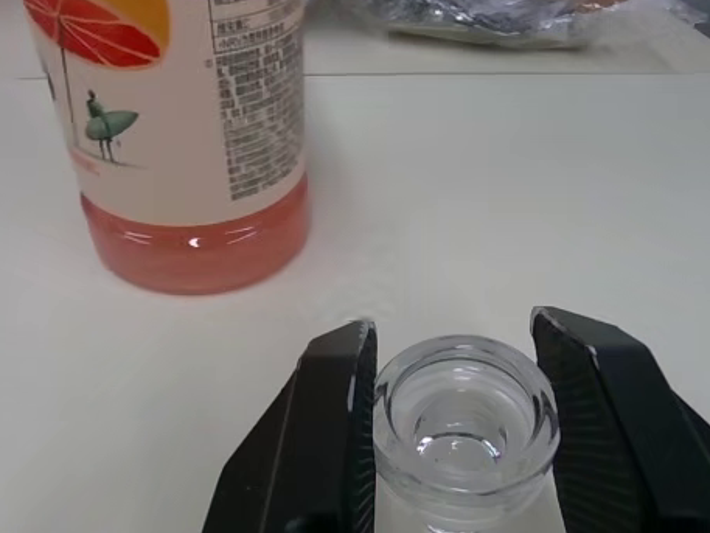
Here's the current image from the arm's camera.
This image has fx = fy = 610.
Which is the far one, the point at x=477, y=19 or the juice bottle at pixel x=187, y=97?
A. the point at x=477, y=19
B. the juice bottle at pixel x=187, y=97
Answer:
A
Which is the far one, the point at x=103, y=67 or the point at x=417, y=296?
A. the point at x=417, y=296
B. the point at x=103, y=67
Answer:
A
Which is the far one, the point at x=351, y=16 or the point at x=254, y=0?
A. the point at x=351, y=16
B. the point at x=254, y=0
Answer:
A
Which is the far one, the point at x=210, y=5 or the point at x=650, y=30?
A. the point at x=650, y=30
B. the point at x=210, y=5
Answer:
A
